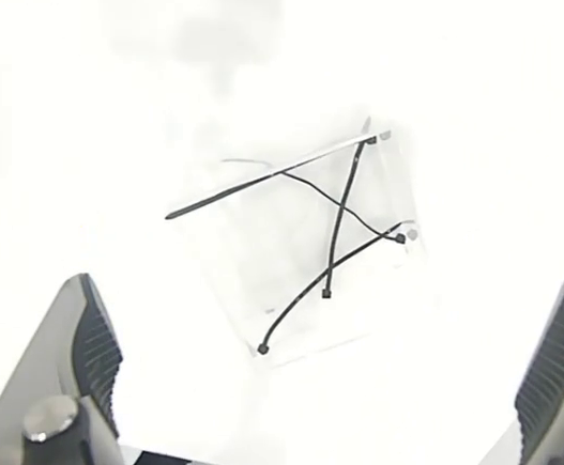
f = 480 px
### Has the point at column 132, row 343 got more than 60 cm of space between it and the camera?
nope

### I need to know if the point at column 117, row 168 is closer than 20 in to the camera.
yep

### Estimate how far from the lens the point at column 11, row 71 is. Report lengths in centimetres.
About 20.3 cm.

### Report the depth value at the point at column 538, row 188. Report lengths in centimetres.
I'd say 22.8 cm.

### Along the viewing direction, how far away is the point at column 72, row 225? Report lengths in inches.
It's 9.2 in away.

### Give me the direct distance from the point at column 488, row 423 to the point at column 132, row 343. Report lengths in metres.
Approximately 0.229 m.

